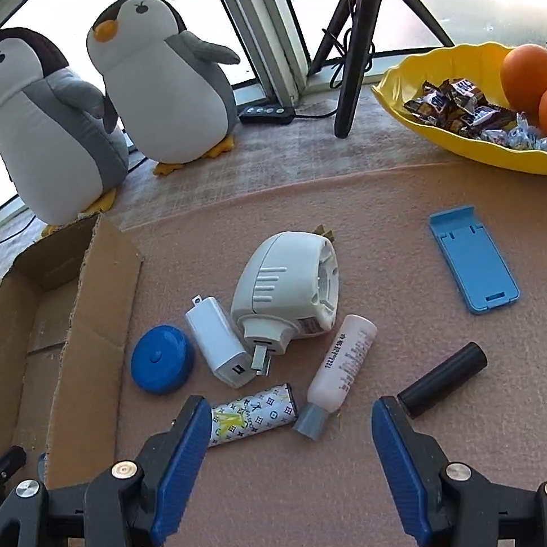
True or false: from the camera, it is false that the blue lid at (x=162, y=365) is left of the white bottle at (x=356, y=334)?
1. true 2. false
2.
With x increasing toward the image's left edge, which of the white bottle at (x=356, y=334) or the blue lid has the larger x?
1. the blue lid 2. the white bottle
1.
